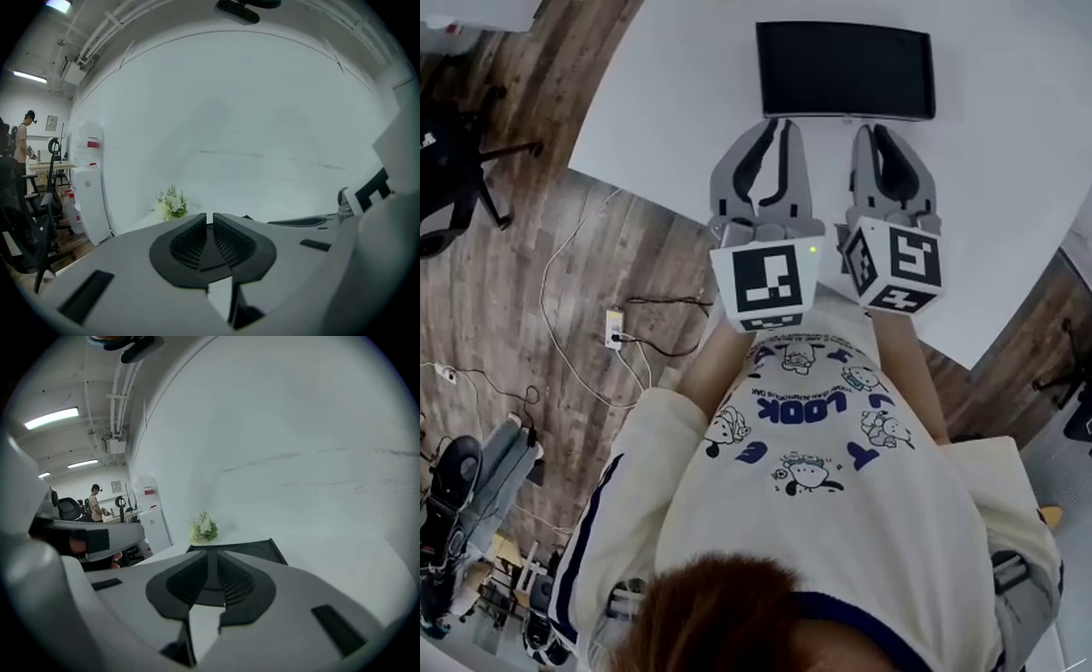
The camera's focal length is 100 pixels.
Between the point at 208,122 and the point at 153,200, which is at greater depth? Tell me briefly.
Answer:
Farther: the point at 153,200
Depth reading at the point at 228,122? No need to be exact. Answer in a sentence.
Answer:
The point at 228,122 sits about 46cm away.
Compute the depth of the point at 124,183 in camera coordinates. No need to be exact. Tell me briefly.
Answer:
Roughly 63cm from the viewpoint.
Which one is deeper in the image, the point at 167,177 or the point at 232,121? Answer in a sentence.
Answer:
The point at 167,177 lies farther out.
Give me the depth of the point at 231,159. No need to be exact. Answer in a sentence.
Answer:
That's 47cm.
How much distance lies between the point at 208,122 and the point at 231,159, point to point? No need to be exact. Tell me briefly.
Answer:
22cm
